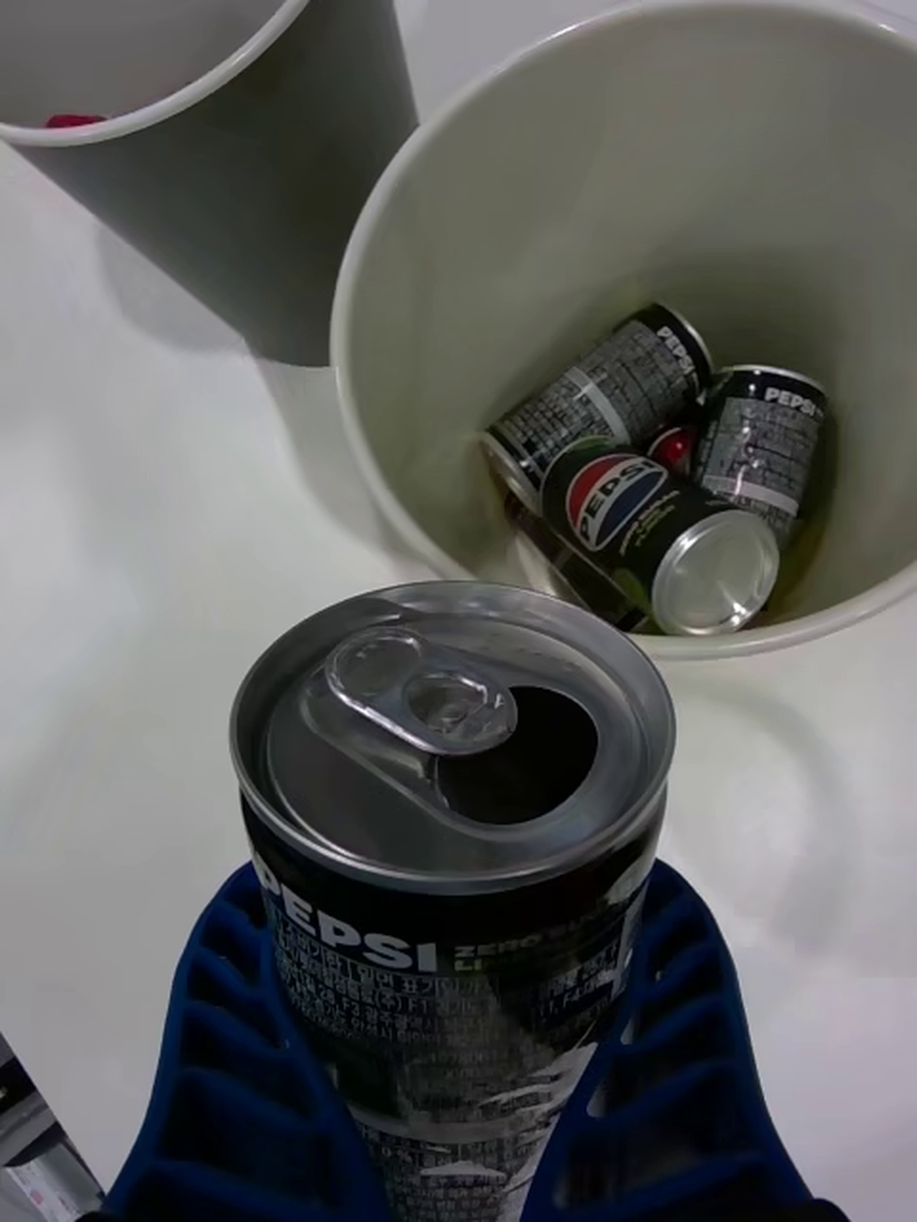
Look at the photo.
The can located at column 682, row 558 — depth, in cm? 25.0 cm
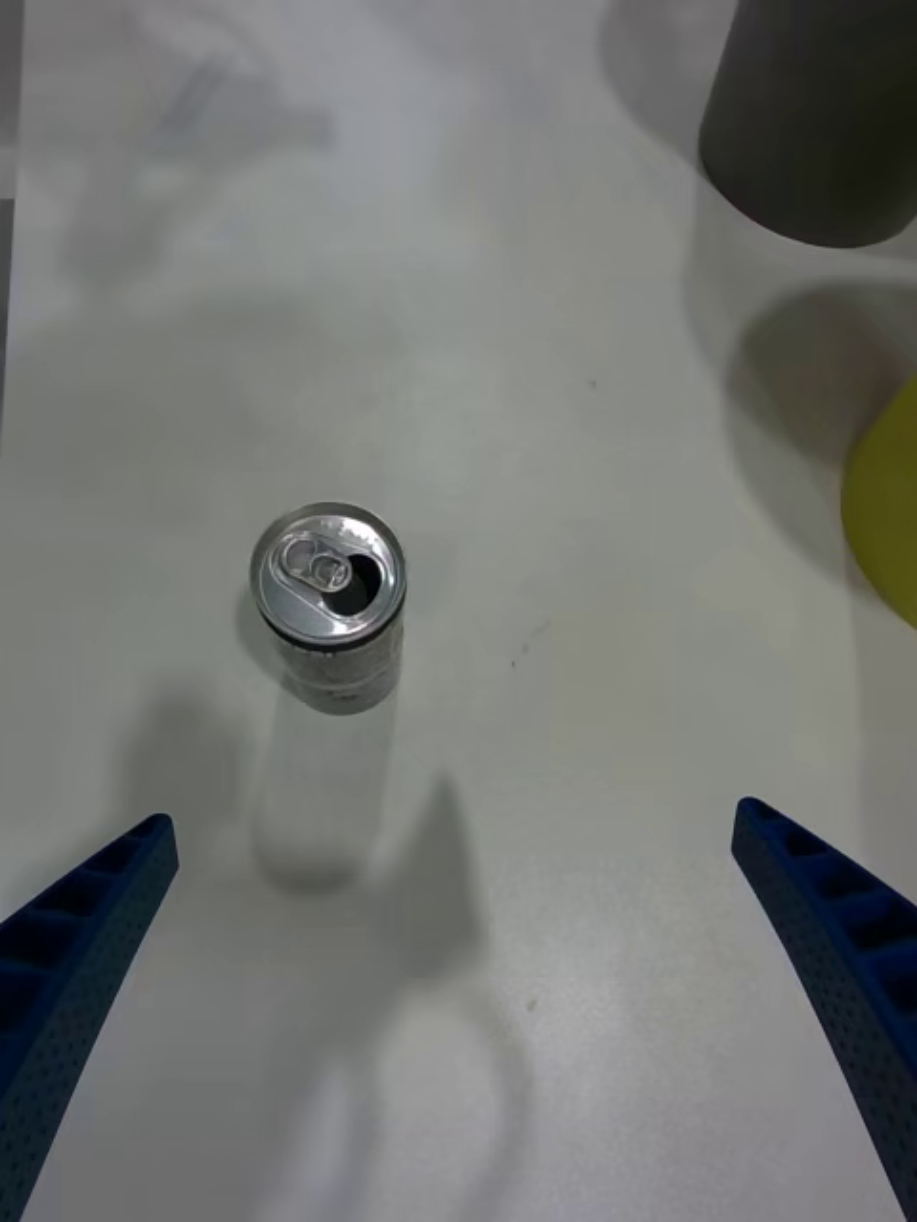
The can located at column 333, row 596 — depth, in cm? 24.3 cm
